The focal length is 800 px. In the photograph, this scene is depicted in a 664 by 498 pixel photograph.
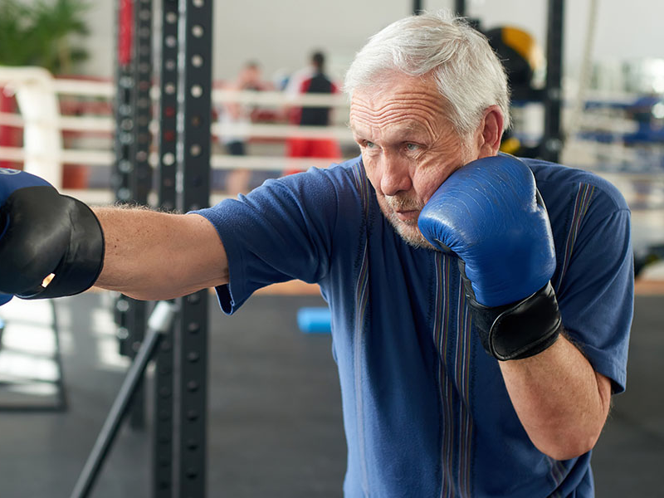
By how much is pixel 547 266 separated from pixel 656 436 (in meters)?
2.54

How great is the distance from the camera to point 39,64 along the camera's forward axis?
37.8ft

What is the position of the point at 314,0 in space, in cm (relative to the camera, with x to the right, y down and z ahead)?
(-31, -432, 1391)

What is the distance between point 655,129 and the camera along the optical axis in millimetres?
10001

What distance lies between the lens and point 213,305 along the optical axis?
561 centimetres

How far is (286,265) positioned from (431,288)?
0.23 meters

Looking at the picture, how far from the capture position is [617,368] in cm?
124

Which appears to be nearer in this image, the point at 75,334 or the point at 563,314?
the point at 563,314

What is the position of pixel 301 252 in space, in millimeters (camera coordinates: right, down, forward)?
(-49, 6, 1288)

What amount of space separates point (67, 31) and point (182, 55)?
11.2 m

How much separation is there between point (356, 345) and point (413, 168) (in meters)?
0.31

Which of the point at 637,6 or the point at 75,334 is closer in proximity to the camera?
the point at 75,334

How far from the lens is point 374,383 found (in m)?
1.29

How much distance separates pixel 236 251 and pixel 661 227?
776cm

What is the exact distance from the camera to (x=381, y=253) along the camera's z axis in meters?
1.30

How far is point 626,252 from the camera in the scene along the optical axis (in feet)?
4.21

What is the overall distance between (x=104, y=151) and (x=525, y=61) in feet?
27.0

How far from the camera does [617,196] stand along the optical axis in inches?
52.1

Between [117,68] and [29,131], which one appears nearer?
[117,68]

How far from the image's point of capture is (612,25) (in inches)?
550

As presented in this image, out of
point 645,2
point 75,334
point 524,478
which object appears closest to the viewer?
point 524,478

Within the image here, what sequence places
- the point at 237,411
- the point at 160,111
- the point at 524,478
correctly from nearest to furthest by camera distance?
1. the point at 524,478
2. the point at 160,111
3. the point at 237,411

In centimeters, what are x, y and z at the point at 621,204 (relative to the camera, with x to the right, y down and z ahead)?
(46, -7, 131)
